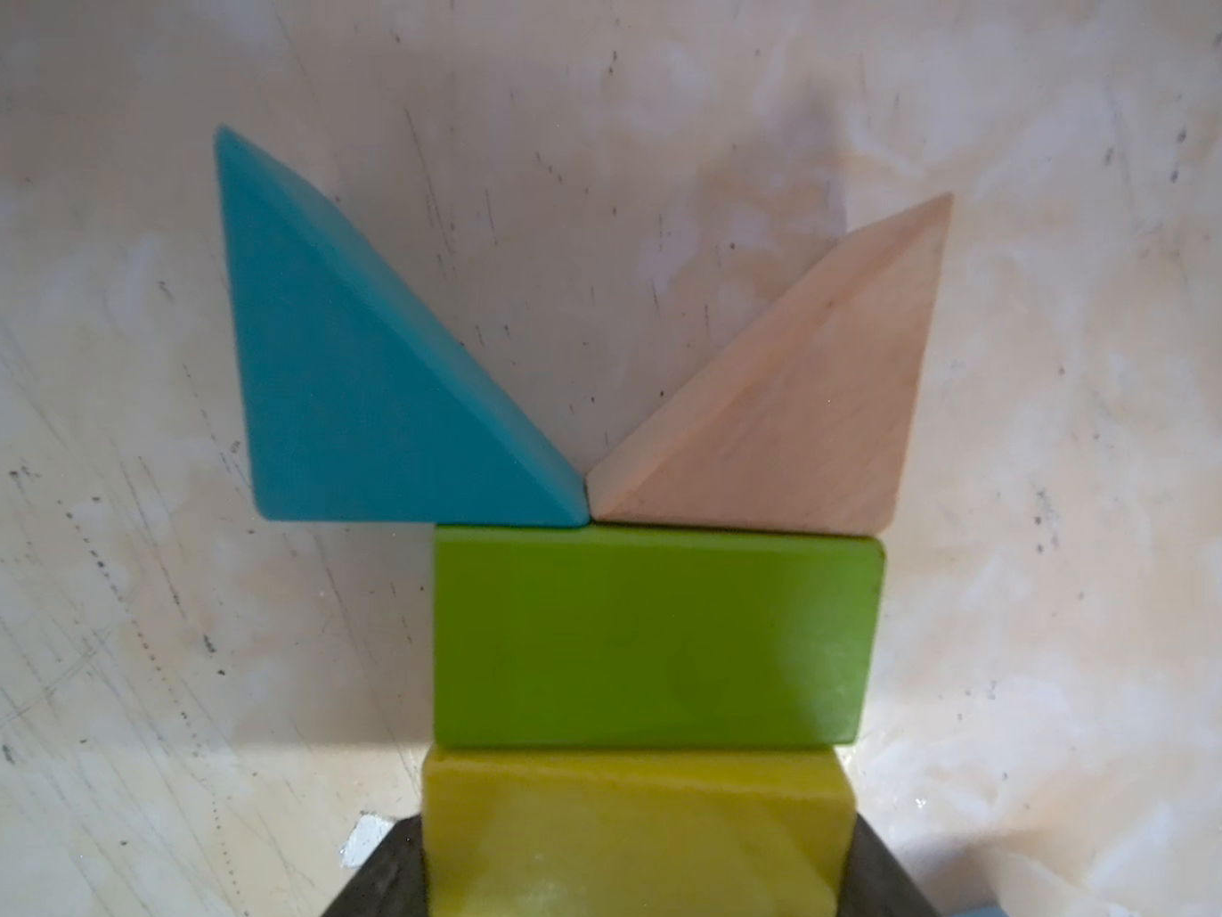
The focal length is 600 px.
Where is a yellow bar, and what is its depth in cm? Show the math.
Pixel: (634, 804)
Opposite edges: (426, 858), (845, 860)
Apparent span = sqrt((845 - 426)**2 + (860 - 858)**2) = 419 px
Real span ~ 5.7 cm
Depth = focal length * real span / apparent span = 600 * 5.7 / 419 = 8.2 cm
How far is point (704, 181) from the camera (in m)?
0.09
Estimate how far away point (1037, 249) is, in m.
0.10
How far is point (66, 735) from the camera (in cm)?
10.5
